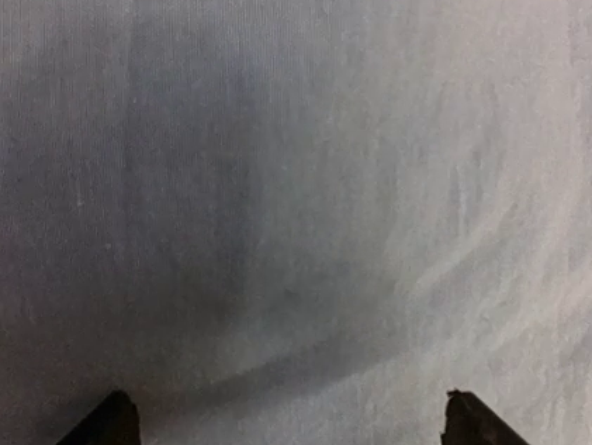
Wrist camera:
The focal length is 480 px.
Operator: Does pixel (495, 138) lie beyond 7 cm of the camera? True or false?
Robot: true
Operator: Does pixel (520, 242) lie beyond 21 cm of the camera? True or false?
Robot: false
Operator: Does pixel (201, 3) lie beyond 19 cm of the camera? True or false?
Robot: false
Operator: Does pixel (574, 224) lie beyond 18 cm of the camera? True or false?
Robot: false
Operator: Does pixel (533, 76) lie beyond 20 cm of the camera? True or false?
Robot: false
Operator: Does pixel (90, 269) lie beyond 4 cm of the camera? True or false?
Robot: true
